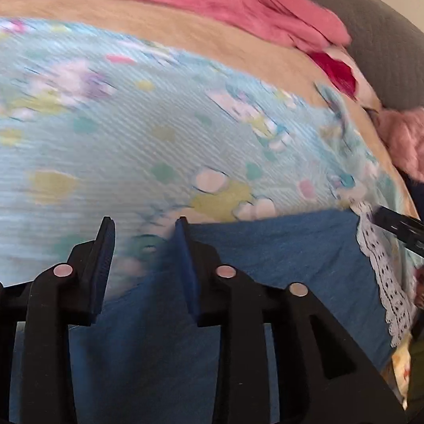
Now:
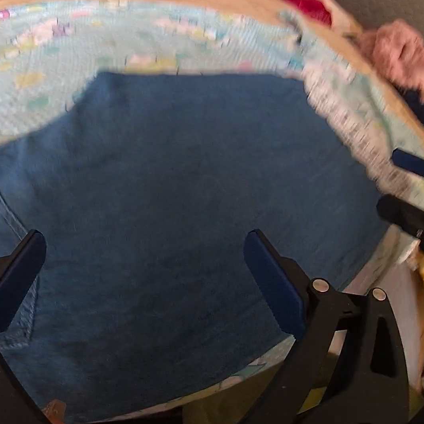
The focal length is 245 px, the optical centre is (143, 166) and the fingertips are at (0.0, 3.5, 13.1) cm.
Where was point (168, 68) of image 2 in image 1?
[244, 202]
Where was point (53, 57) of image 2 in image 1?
[87, 144]
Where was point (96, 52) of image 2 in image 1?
[150, 150]
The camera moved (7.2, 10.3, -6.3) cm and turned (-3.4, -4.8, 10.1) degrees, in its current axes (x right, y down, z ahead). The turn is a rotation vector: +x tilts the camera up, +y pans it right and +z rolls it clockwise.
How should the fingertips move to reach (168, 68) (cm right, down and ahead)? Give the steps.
In image 1: (244, 202)
Lens distortion: small
Without the rotation = (244, 202) rotated by (3.4, 4.8, -10.1) degrees = (272, 168)
Parallax in x = 272 − 168 = 104 px
Pixels from centre = 272 − 143 = 129 px
Depth = (focal length × move right − pixels from centre × move ahead) ÷ parallax = (245 × 7.2 − 129 × (-6.3)) ÷ 104 = (1764 − (-812.7)) ÷ 104 = 2576.7 ÷ 104 = 24.8 cm
Right of the camera ≈ 2.7 cm
Down from the camera ≈ -10.6 cm
Offset = (right, down, depth) − fingertips = (2.7, -10.6, 24.8) − (0.0, 3.5, 13.1) = (2.7, -14.1, 11.7) cm
Would closing now pinch that exact spot? no
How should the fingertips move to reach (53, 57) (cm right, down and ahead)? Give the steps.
In image 1: (87, 144)
Lens distortion: too large to triangulate
Depth by eye ≈ 25.0 cm
Right of the camera ≈ -10.4 cm
Down from the camera ≈ -12.6 cm
Offset = (right, down, depth) − fingertips = (-10.4, -12.6, 25.0) − (0.0, 3.5, 13.1) = (-10.4, -16.1, 11.9) cm
Would closing now pinch that exact spot? no
